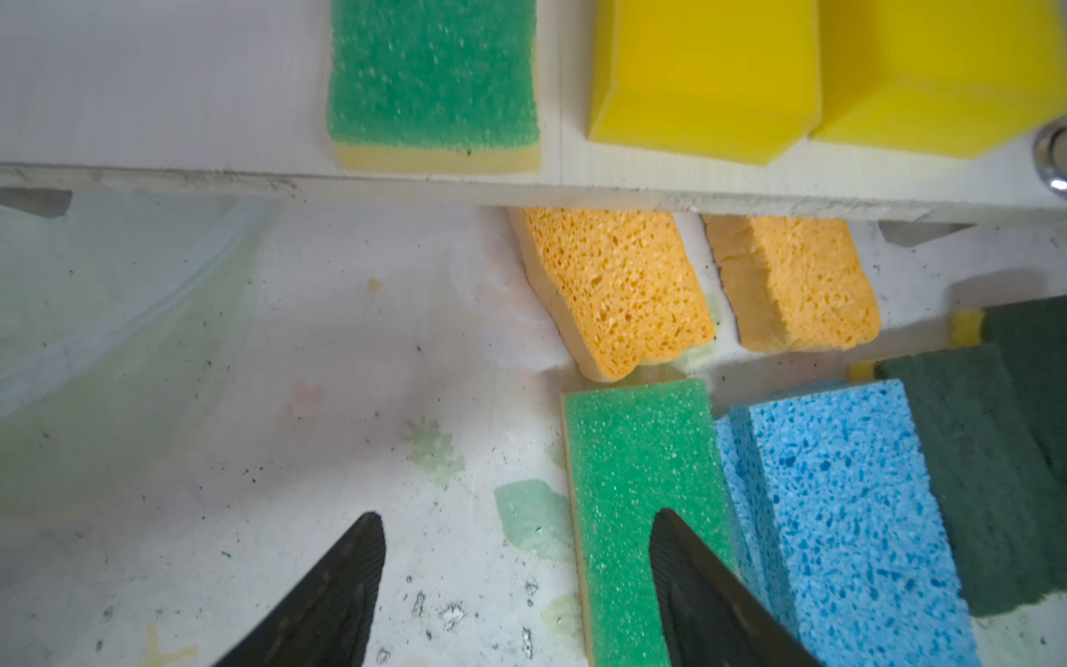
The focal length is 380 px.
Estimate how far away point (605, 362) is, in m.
0.16
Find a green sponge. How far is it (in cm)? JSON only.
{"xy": [642, 466], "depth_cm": 16.7}
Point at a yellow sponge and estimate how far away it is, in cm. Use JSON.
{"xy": [798, 288], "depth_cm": 17.5}
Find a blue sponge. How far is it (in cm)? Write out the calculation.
Pixel: (828, 468)
Edges: (753, 564), (939, 514)
Size in the image = sqrt((939 - 753)**2 + (564 - 514)**2) = 193 px
Real size ~ 8.1 cm
Distance = focal length * real size / size in the image = 380 * 8.1 / 193 = 15.9 cm
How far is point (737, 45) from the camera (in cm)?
12.0
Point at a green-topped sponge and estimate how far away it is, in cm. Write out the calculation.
Pixel: (431, 105)
Edges: (330, 86), (533, 86)
Size in the image = 533 - 330 = 203 px
Real size ~ 6.3 cm
Distance = focal length * real size / size in the image = 380 * 6.3 / 203 = 11.8 cm
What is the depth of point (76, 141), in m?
0.13
